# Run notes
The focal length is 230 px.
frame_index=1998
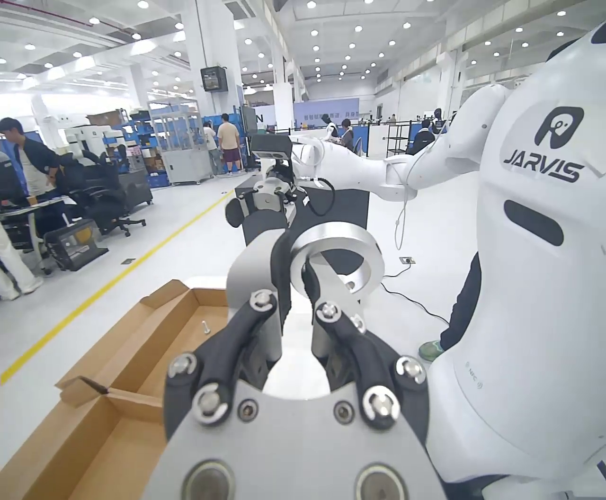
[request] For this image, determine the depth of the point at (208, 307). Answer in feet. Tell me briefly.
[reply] 2.3 ft from the camera.
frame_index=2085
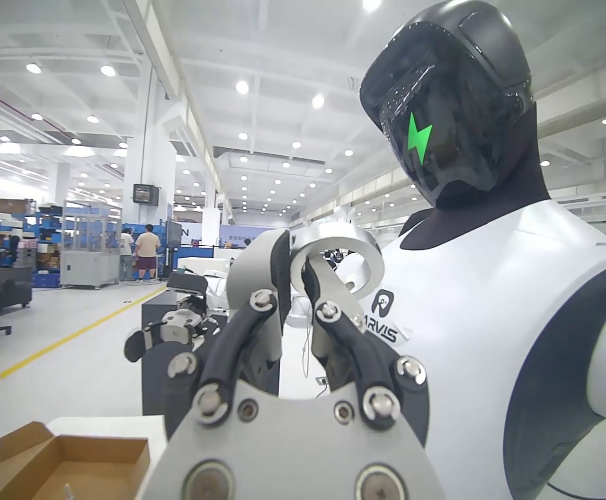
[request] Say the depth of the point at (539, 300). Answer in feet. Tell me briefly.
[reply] It's 0.5 ft away.
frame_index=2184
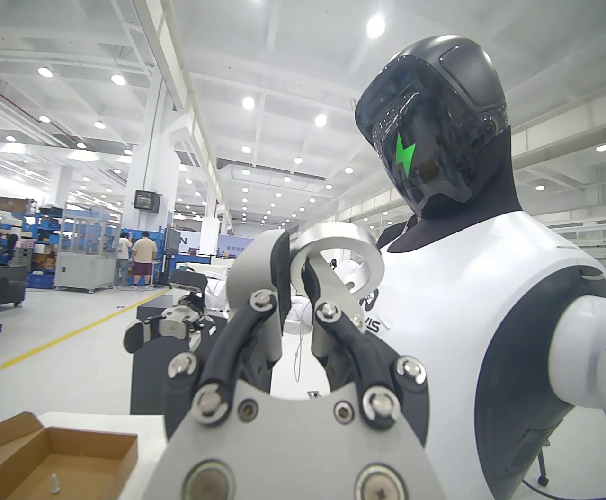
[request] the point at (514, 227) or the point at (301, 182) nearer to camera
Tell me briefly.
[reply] The point at (514, 227) is closer to the camera.
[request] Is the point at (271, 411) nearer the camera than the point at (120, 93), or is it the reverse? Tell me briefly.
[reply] Going with the point at (271, 411).
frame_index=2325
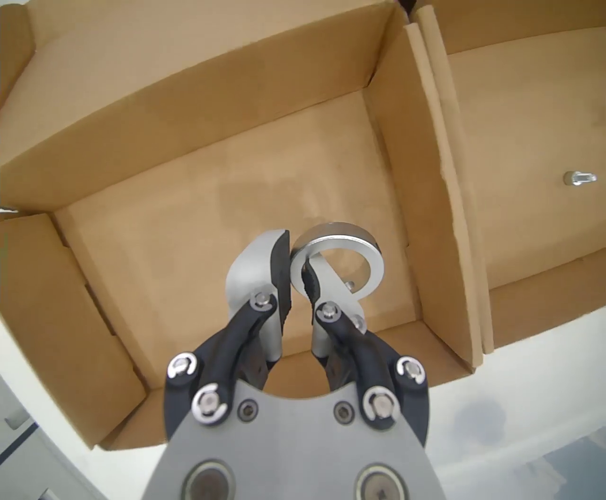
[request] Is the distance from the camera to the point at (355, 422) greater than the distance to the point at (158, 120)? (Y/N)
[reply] N
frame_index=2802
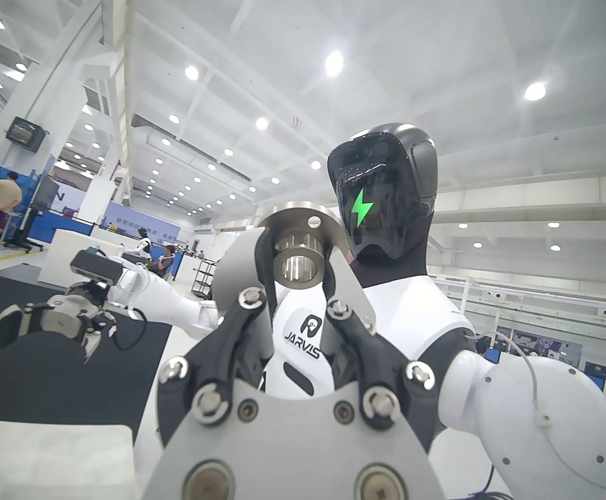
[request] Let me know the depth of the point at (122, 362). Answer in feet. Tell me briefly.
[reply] 3.4 ft or so.
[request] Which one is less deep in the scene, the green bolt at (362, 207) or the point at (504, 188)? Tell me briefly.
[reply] The green bolt at (362, 207), by the look of it.
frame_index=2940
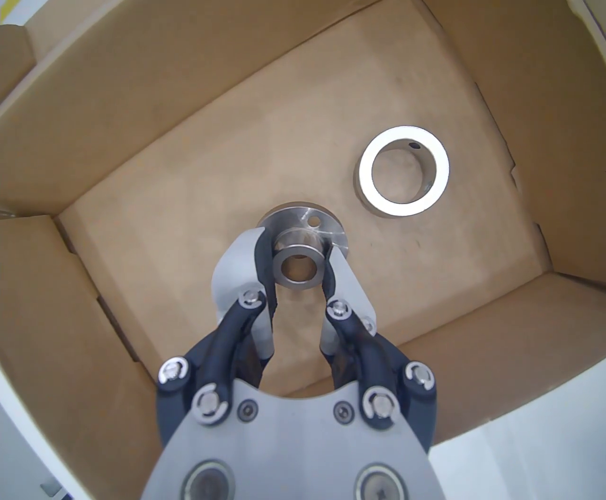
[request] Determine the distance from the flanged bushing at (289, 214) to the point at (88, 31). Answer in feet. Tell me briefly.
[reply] 0.4 ft
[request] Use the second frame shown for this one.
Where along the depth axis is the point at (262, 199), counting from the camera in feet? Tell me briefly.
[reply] 27.4 ft, roughly.
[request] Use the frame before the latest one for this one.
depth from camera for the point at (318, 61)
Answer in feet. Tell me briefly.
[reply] Maybe 13.4 ft.
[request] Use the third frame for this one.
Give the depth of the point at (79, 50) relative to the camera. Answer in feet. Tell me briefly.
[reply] The point at (79, 50) sits about 13.0 ft away.
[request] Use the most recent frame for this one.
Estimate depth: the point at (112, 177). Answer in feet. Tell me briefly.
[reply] About 0.5 ft from the camera.
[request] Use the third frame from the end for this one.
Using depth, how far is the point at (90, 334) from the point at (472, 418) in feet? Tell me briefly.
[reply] ~1.4 ft
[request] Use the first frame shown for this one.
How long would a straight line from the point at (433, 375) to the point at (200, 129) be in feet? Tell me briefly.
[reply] They're about 21.1 ft apart.
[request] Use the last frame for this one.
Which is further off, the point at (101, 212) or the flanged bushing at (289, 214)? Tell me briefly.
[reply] The point at (101, 212), I'd say.
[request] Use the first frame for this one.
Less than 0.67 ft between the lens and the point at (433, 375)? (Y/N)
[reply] N
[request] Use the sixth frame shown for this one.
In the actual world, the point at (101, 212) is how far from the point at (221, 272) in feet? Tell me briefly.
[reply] Approximately 0.4 ft.
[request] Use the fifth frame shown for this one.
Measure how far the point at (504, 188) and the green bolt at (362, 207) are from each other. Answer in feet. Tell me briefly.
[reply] Close to 24.1 ft.
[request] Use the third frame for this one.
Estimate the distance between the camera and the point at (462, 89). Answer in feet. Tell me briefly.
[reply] Approximately 0.8 ft.
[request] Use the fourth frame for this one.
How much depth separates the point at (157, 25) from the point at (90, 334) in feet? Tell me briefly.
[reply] Around 0.2 ft deeper.
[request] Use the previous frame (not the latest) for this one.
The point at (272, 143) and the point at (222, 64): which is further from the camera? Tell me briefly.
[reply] That would be the point at (272, 143).
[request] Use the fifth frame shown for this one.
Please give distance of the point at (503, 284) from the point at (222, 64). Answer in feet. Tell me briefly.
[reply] They're about 31.2 ft apart.
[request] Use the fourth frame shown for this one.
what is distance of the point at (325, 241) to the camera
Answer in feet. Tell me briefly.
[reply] Depth: 0.4 ft.
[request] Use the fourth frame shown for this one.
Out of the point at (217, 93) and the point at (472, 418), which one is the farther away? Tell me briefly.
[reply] It's the point at (472, 418).
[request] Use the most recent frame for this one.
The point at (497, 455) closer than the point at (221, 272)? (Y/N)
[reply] N
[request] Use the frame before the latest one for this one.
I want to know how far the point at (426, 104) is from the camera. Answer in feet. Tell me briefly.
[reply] 14.1 ft, roughly.
